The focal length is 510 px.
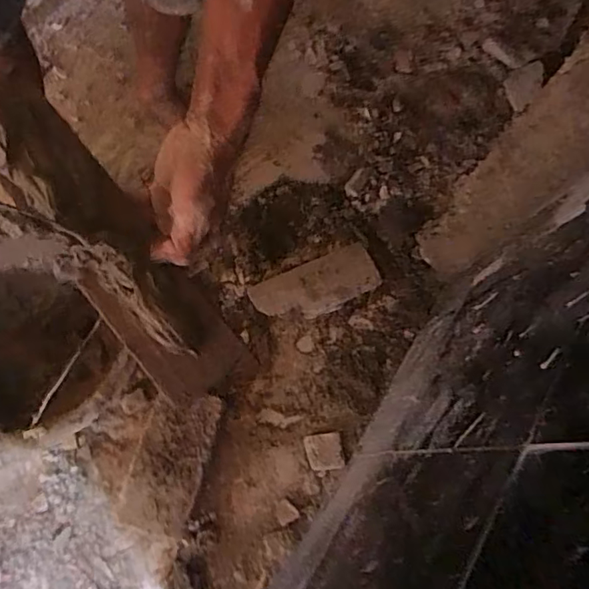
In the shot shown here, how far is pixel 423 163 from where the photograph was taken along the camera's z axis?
0.888m

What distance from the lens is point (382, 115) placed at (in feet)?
2.948

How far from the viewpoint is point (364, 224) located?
0.840 m

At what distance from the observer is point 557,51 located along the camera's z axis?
1038 mm

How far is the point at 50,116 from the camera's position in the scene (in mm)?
361

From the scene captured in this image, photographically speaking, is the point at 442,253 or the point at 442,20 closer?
the point at 442,253

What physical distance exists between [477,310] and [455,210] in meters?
0.192

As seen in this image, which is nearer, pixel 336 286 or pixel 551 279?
pixel 551 279

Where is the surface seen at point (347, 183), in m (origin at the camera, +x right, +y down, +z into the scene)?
(0.080, -0.185, 0.836)

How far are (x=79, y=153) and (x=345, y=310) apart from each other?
1.701 ft

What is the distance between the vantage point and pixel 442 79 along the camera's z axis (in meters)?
0.942

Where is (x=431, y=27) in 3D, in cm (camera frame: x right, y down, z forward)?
(25.8, -52.0, 98.7)

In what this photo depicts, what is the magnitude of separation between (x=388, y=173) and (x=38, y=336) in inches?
23.59

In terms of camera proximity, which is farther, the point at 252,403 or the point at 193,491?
the point at 252,403

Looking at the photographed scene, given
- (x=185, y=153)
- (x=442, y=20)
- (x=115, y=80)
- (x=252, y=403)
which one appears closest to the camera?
(x=185, y=153)

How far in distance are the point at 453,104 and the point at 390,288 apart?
1.222 feet

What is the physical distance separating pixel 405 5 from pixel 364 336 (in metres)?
0.672

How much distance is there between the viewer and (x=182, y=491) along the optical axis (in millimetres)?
655

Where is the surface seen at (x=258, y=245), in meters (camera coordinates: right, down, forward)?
(-0.062, -0.082, 0.803)

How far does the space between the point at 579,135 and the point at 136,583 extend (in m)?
0.718

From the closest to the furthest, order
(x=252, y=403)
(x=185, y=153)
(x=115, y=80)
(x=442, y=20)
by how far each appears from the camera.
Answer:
(x=185, y=153) < (x=252, y=403) < (x=115, y=80) < (x=442, y=20)

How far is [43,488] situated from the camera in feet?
2.218

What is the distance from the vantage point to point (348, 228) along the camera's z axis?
2.751ft
